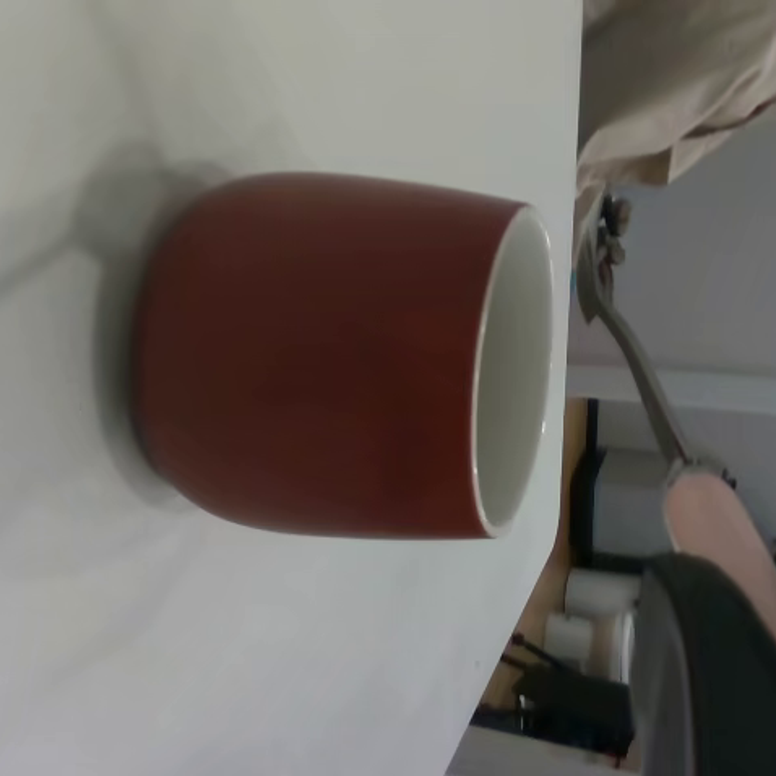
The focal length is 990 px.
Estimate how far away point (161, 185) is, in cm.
24.3
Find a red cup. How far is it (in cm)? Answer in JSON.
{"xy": [343, 333], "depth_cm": 20.6}
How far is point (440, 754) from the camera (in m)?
0.549
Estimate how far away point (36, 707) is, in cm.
22.2
